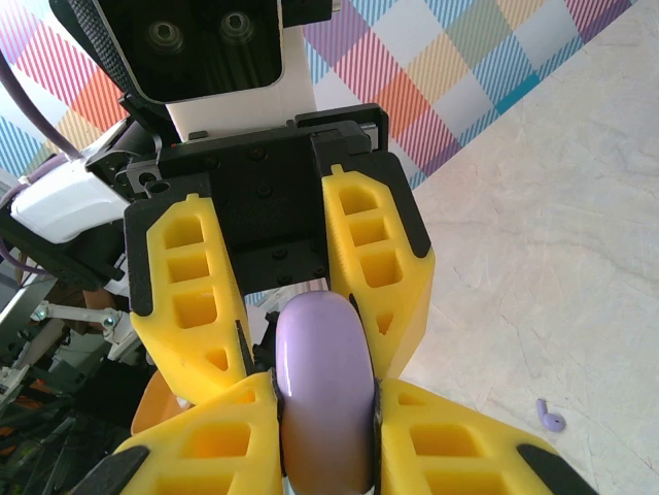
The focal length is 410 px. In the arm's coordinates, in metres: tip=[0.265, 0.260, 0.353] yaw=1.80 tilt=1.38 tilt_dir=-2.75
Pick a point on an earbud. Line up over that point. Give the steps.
Earbud: pixel (552, 422)
Spot straight below the gripper: (331, 401)
Gap right in the picture ≈ -0.021 m, after correcting for the viewing angle (in raw pixels, the point is right of the landing spot)
Gap up in the picture ≈ 0.128 m, after correcting for the viewing angle (in raw pixels, the point is below the landing spot)
Picture right, in the arm's axes = (cos(yaw), sin(yaw)) = (cos(1.80), sin(1.80)) = (-0.227, 0.974)
Picture up, in the arm's axes = (-sin(yaw), cos(yaw)) = (-0.974, -0.227)
Move = gap right × picture right + gap up × picture up = -0.021 × (-0.227, 0.974) + 0.128 × (-0.974, -0.227) = (-0.120, -0.050) m
Target = tip + move = (0.265, 0.260) + (-0.120, -0.050) = (0.145, 0.210) m
Length of the move = √((-0.120)² + (-0.050)²) = 0.130 m
Lined up before the move (within 0.02 m)? 0.130 ≥ 0.02, so no
